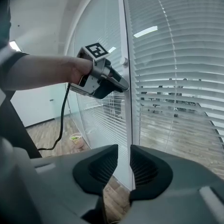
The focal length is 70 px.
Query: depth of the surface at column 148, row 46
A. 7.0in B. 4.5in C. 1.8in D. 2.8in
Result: A.
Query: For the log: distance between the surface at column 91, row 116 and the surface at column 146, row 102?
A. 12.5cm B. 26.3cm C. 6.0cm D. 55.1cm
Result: D.
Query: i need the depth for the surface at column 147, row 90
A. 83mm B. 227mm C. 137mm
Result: B.
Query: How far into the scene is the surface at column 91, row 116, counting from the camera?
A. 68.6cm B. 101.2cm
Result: A.
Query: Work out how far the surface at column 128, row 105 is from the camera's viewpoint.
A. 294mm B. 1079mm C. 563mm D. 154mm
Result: A.
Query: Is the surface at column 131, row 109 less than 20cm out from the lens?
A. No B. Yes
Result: A.
